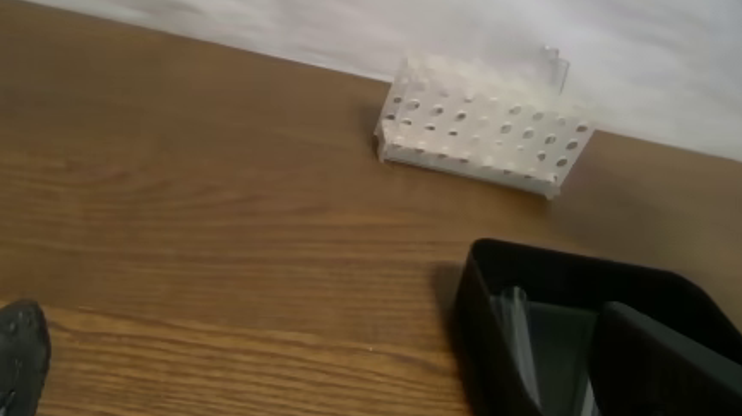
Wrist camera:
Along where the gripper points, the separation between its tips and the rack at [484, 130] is 39.0 centimetres.
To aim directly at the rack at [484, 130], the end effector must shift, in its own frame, down.
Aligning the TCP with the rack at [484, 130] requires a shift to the right.
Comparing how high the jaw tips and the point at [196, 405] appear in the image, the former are higher.
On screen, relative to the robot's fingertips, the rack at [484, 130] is higher.
